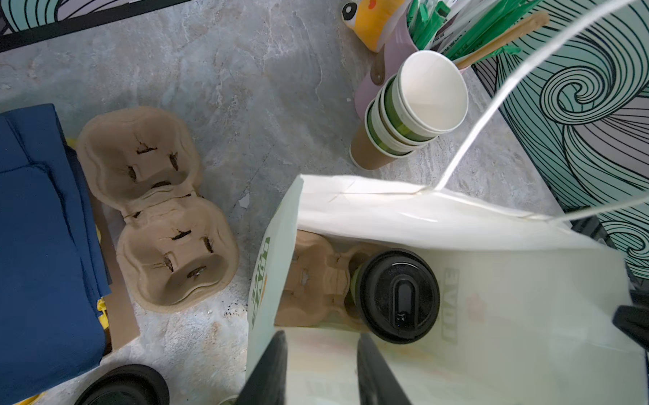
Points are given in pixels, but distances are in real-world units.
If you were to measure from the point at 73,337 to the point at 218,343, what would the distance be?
14.1cm

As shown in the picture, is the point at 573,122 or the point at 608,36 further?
the point at 573,122

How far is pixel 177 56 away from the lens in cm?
36.5

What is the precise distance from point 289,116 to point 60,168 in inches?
10.92

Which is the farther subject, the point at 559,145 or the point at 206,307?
the point at 559,145

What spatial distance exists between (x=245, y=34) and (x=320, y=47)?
13.1 centimetres

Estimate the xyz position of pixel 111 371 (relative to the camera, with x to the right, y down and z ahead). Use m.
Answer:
(-0.243, 0.179, 0.271)

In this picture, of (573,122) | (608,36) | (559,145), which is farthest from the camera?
(559,145)

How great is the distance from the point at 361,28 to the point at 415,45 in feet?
0.61

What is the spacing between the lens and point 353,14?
0.43 meters

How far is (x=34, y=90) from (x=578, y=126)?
3.015 ft

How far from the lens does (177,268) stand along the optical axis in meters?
0.29

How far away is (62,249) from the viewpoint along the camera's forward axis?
0.23 m

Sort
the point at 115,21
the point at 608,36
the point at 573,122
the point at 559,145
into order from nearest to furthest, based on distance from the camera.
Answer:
the point at 115,21, the point at 608,36, the point at 573,122, the point at 559,145

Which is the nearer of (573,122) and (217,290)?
(217,290)

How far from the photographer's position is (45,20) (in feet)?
1.10

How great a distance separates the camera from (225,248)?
27.3 centimetres

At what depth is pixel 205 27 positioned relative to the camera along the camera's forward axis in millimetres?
388

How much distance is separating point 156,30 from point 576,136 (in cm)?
81.0

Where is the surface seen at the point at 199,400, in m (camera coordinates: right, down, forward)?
(-0.152, 0.225, 0.291)

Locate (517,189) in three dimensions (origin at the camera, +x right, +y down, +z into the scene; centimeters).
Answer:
(40.0, -2.4, 51.0)

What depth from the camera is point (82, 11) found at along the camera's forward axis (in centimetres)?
35.3

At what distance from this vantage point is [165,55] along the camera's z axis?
36.1 cm
